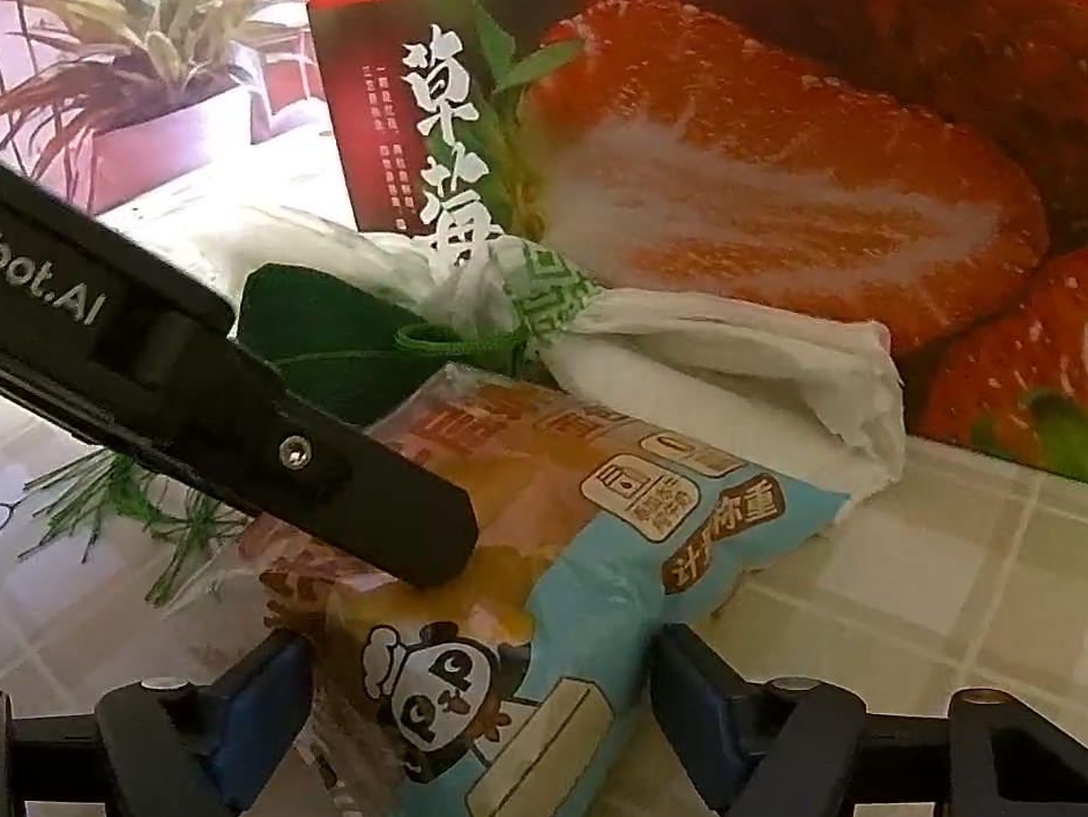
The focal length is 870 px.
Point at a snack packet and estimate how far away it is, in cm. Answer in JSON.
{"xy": [472, 708], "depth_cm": 12.3}
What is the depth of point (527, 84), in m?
0.24
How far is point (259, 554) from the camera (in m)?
0.15
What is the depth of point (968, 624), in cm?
16.8
